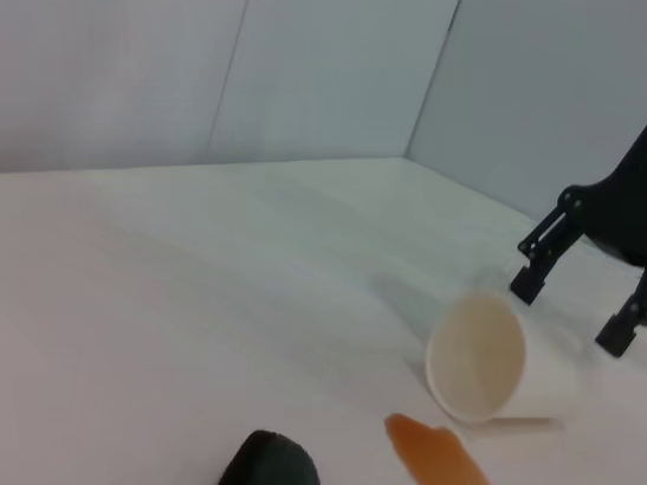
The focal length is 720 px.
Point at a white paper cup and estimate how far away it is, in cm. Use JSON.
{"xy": [497, 363], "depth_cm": 40.9}
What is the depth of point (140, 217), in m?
0.502
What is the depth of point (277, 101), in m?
0.722
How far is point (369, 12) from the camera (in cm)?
78.7
